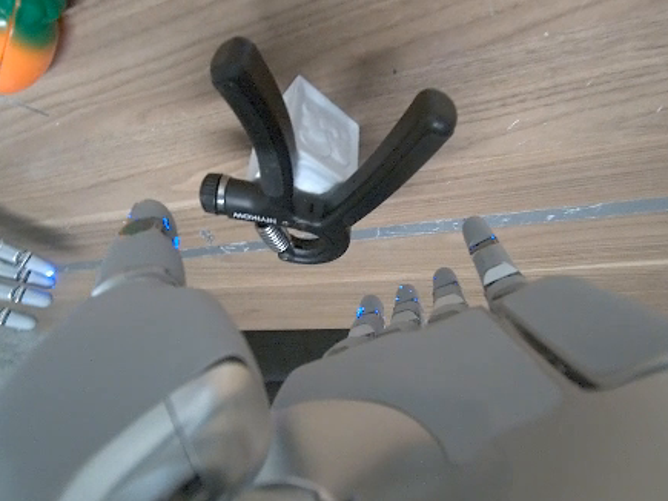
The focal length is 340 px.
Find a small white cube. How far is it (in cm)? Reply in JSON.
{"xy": [318, 123], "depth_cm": 20.1}
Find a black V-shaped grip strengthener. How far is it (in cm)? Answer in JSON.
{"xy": [335, 220], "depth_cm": 19.7}
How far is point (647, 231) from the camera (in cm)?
30.0
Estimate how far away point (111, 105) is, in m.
0.237
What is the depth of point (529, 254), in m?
0.345
